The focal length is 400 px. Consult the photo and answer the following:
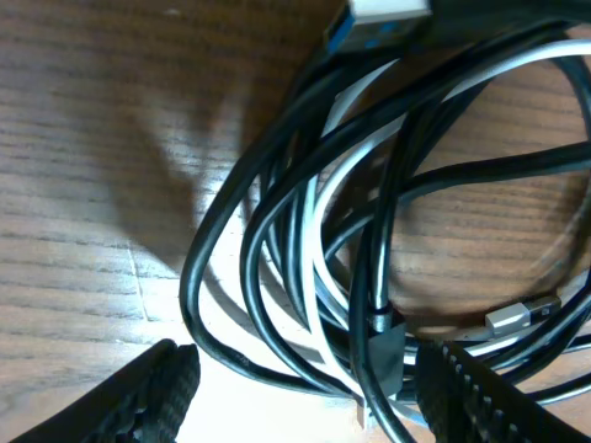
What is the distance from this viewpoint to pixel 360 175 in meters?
0.102

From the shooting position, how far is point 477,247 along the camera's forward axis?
0.399 feet

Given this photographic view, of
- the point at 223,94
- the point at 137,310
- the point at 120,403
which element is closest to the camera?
the point at 120,403

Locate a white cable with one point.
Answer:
(547, 53)

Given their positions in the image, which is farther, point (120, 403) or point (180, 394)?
point (180, 394)

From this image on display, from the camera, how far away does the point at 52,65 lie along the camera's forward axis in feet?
0.271

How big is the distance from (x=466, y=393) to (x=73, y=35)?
0.105m

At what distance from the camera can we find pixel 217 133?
9.4cm

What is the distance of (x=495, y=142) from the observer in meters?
0.104

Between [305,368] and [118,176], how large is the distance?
0.251ft

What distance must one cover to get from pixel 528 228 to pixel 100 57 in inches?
4.87

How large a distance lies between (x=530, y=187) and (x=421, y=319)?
54mm

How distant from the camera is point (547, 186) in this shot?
11.4 centimetres

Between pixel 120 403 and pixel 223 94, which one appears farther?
pixel 223 94

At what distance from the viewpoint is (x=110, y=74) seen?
85 millimetres

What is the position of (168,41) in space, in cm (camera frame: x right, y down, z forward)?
(-2.6, -3.7, 8.3)

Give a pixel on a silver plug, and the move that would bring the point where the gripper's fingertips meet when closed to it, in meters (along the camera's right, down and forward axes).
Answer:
(521, 319), offset (0.076, 0.000, 0.039)

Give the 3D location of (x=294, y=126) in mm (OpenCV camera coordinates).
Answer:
(0, -20, 84)

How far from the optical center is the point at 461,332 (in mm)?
139
